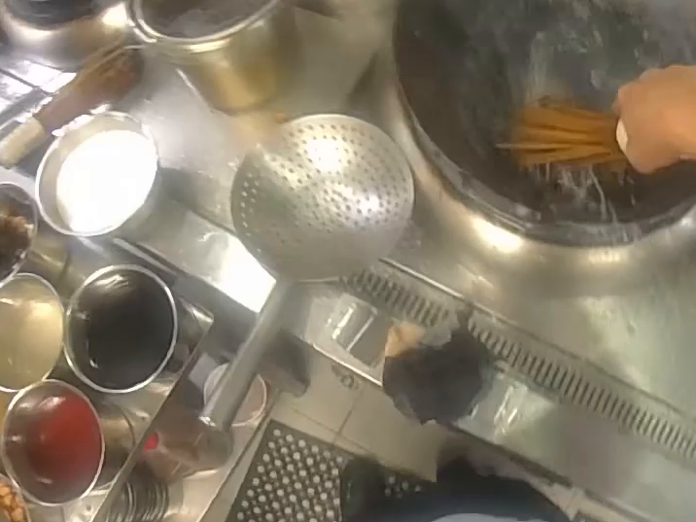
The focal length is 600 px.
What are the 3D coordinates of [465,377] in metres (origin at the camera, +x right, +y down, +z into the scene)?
(0.132, 0.131, 0.653)

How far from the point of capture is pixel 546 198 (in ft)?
2.050

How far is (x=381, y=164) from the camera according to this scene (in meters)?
0.789

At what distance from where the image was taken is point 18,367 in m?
0.730

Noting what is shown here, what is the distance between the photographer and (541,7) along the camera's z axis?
2.371ft

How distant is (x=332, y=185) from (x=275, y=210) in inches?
3.31

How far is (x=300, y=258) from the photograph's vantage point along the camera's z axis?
0.786 meters

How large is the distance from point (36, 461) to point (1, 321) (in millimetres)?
194

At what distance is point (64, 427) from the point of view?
676mm

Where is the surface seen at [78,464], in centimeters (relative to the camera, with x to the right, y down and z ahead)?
(-34.4, 26.9, 68.4)

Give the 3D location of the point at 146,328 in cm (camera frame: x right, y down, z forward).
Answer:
(-27.1, 9.3, 77.1)

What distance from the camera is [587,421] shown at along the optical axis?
0.687 meters

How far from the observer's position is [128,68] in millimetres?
905

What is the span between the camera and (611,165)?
0.575 metres
